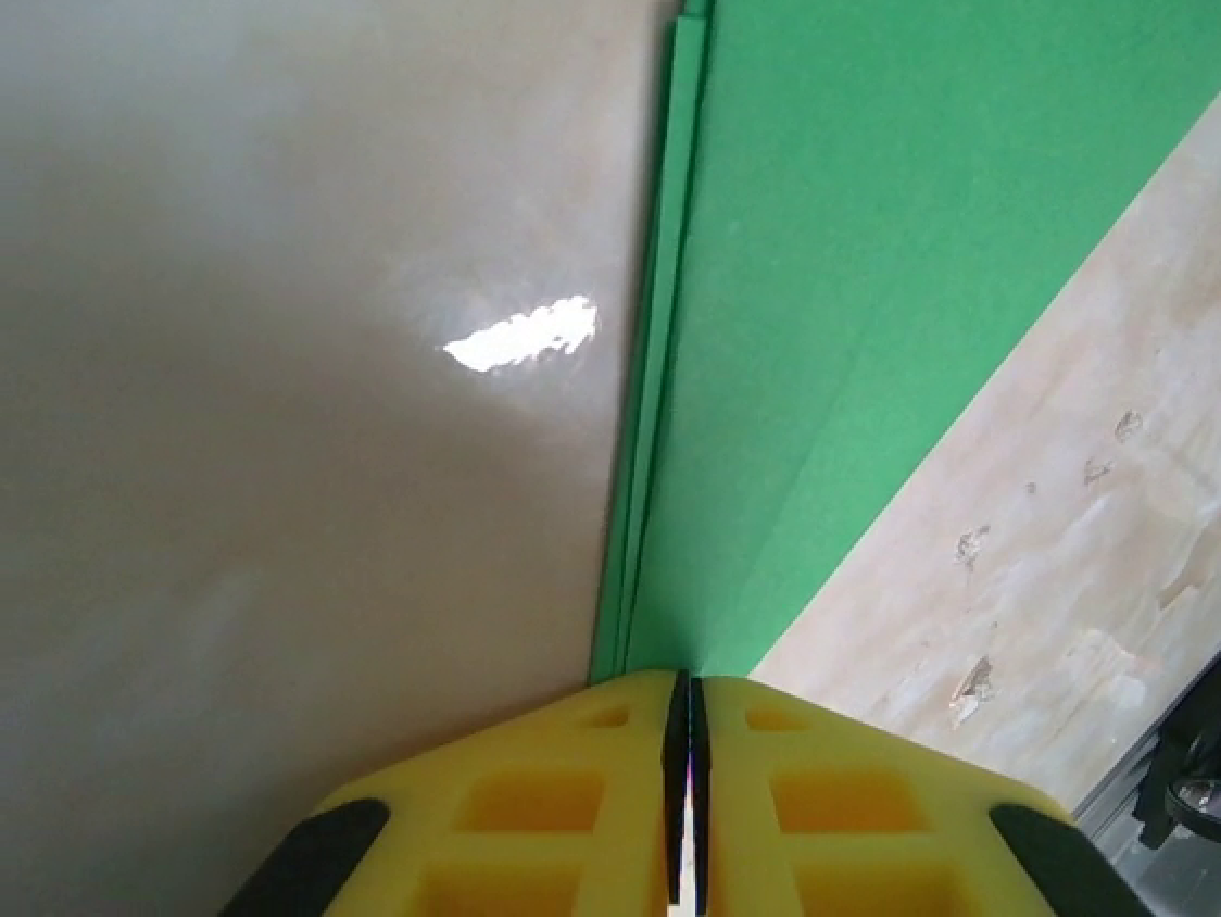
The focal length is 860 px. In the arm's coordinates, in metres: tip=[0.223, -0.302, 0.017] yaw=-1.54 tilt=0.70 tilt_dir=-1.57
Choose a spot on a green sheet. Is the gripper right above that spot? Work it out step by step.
Green sheet: at (952, 68)
Spot straight below the gripper: (664, 693)
Offset right in the image: about 0.036 m
Offset up in the image: about 0.064 m
Image right, in the arm's axes = (cos(yaw), sin(yaw)) = (cos(-1.54), sin(-1.54)) = (0.031, -1.000)
Image up, in the arm's axes = (-sin(yaw), cos(yaw)) = (1.000, 0.031)
Move = offset right * image right + offset up * image up = 0.036 * (0.031, -1.000) + 0.064 * (1.000, 0.031) = (0.065, -0.034) m
Goal = tip + move = (0.223, -0.302) + (0.065, -0.034) = (0.288, -0.336) m
Length of the move = sqrt(0.065^2 + (-0.034)^2) = 0.073 m
Lined up (within 0.02 m)? 0.073 >= 0.02, so no
